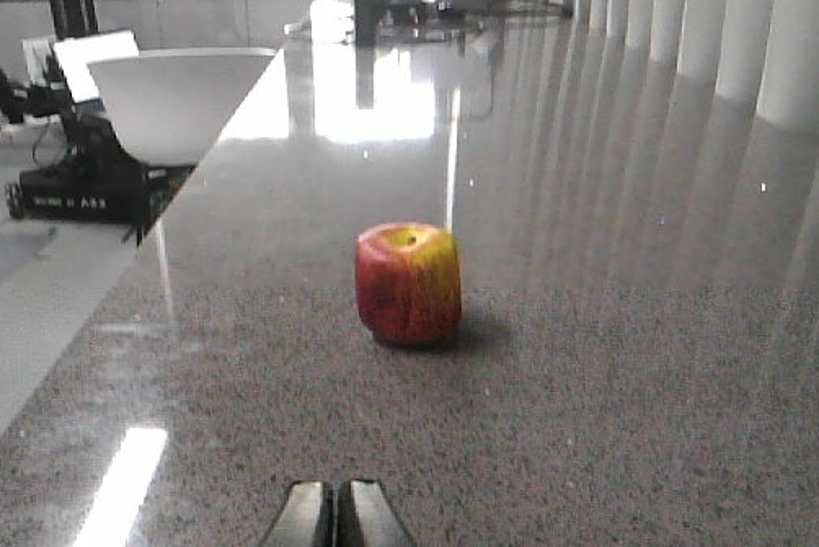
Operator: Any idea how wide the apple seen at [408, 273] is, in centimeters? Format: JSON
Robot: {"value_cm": 6.1}
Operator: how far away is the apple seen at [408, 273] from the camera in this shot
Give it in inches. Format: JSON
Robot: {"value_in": 18.2}
